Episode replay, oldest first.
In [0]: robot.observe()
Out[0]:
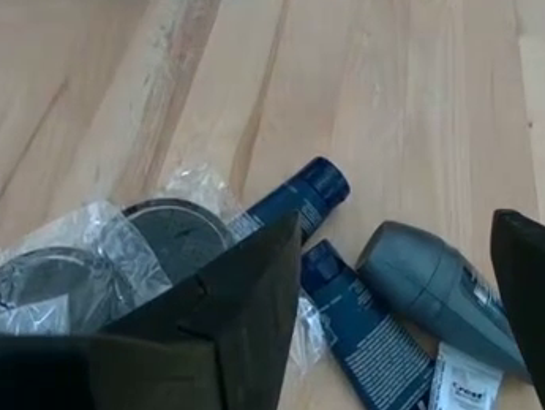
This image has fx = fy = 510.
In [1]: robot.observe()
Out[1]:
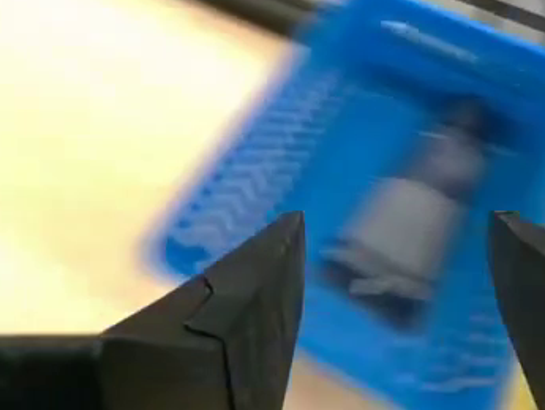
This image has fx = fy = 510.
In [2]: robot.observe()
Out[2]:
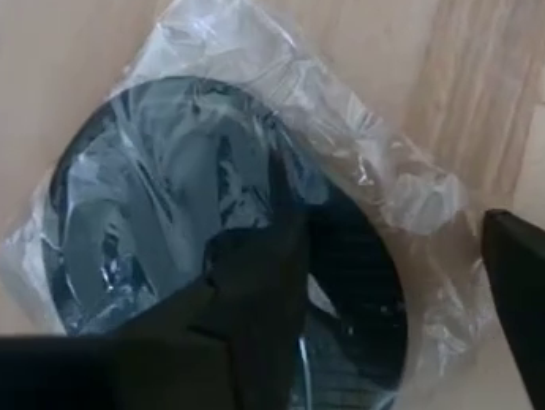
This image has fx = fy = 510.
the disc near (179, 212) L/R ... left
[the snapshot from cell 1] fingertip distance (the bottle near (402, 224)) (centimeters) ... 10.3
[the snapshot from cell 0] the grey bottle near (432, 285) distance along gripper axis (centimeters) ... 10.9
